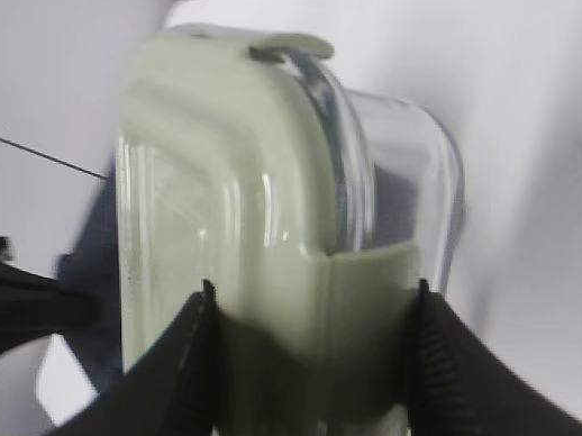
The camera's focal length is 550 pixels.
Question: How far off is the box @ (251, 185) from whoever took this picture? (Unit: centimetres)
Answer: Depth: 10.1 cm.

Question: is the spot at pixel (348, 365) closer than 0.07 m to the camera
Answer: no

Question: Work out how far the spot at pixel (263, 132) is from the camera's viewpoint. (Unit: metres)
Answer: It's about 0.099 m away.

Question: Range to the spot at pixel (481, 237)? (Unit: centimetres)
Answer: Close to 36.0 cm.

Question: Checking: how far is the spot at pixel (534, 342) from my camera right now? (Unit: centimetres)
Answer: Close to 31.4 cm.

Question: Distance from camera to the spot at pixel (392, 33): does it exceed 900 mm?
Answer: no

